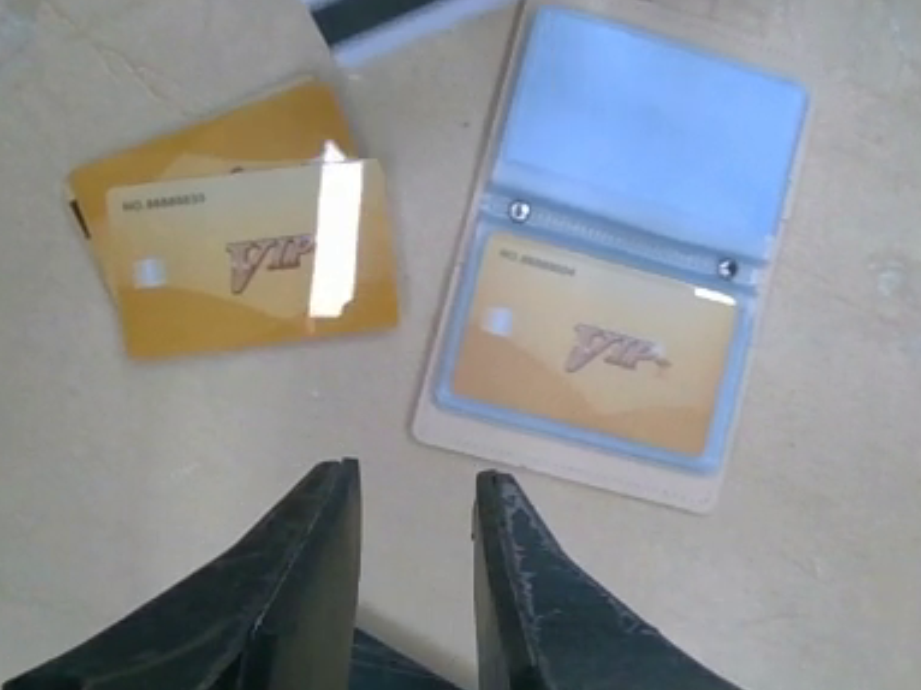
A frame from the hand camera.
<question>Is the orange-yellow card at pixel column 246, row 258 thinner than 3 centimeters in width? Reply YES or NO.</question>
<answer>NO</answer>
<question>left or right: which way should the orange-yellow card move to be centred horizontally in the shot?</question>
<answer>right</answer>
